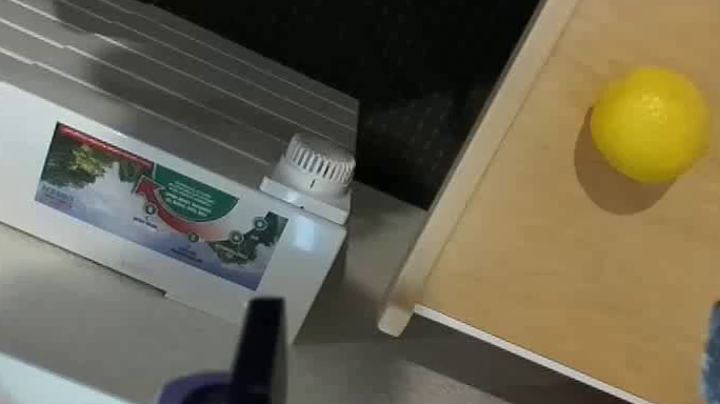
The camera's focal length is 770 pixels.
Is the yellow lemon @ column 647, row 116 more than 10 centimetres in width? no
